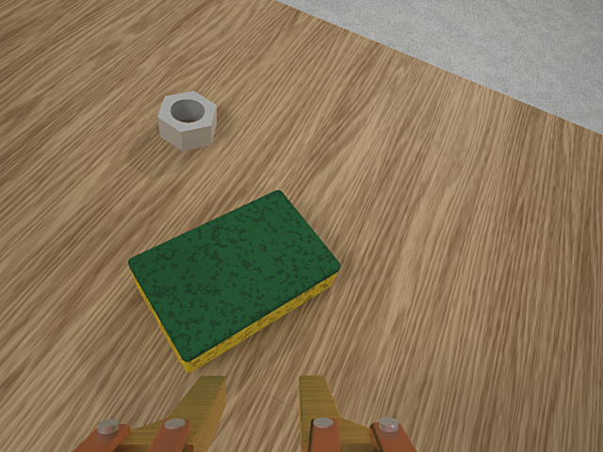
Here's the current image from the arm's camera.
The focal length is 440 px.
Question: Is the sponge at column 232, row 277 further away from the camera than the nut at column 187, row 110?
Answer: no

Question: Is the surface at column 435, row 18 further away from the camera than the surface at column 195, row 104?
Answer: yes

Question: Is the surface at column 597, row 252 further away from the camera than the surface at column 167, row 325?
Answer: yes

Question: Is the surface at column 308, row 371 further away from the camera than the surface at column 547, row 294?
Answer: no

Question: So how far away from us is the surface at column 330, row 307 in this picture? No need to be exact.
Answer: 28 cm

